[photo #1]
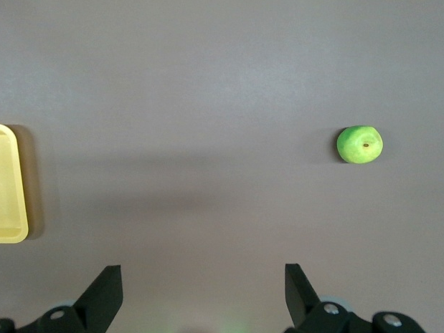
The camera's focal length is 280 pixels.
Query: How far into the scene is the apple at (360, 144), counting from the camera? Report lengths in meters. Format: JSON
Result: {"answer_m": 0.536}
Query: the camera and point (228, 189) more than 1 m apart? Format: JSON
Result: {"answer": false}
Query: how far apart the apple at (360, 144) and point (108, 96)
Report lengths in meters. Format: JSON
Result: {"answer_m": 0.521}
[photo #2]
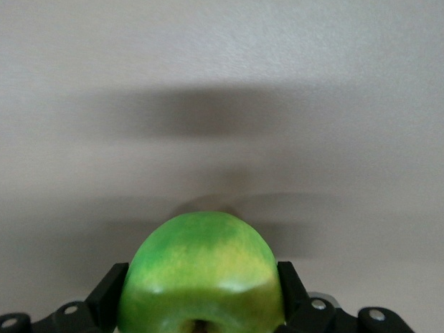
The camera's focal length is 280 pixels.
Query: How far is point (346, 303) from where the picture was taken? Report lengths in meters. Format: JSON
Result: {"answer_m": 0.202}
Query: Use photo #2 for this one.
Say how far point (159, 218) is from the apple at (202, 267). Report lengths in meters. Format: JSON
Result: {"answer_m": 0.088}
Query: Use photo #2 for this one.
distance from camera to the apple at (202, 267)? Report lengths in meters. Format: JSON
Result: {"answer_m": 0.115}
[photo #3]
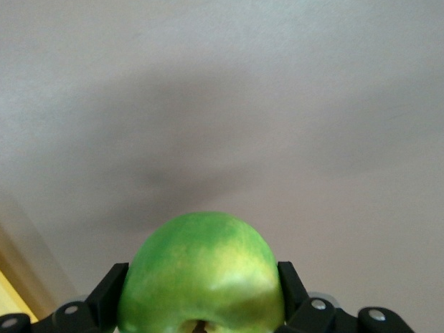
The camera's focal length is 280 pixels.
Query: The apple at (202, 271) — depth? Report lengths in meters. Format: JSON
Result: {"answer_m": 0.113}
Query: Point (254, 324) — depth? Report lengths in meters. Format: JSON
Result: {"answer_m": 0.114}
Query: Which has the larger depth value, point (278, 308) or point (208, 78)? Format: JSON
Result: {"answer": "point (208, 78)"}
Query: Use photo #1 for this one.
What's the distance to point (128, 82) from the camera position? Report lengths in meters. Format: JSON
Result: {"answer_m": 0.581}
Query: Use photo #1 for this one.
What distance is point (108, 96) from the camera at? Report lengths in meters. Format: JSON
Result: {"answer_m": 0.586}
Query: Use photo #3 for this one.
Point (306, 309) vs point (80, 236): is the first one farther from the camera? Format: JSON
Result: {"answer": false}
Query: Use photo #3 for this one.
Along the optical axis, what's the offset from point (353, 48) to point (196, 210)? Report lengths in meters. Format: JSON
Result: {"answer_m": 0.068}
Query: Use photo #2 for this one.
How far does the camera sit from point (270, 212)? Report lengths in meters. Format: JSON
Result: {"answer_m": 0.187}
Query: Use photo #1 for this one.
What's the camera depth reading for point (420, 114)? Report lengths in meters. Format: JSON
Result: {"answer_m": 0.590}
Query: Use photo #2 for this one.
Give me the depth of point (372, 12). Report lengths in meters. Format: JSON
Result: {"answer_m": 0.151}
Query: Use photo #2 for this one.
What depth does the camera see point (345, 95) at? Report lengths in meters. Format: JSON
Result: {"answer_m": 0.163}
